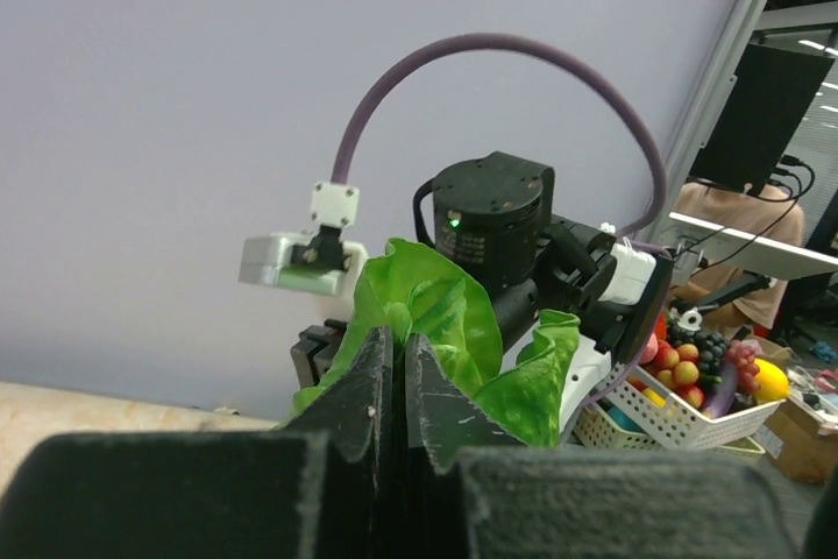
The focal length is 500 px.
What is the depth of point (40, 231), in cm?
67.0
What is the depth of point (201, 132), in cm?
64.5
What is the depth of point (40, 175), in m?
0.64
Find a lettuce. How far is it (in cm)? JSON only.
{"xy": [419, 296], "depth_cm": 15.8}
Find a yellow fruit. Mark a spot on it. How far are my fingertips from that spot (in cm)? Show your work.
Where the fingertips would meet: pixel (398, 345), depth ≈ 14.9 cm
Yellow fruit: pixel (775, 387), depth ≈ 82.0 cm
Forward = object depth − fingertip depth = 82.0 − 14.9 = 67.1 cm
Right of the fingertips ≈ 62.3 cm
Down from the fingertips ≈ 15.8 cm
Total distance = √(forward² + right² + down²) = √(67.1² + 62.3² + 15.8²) = 92.9 cm
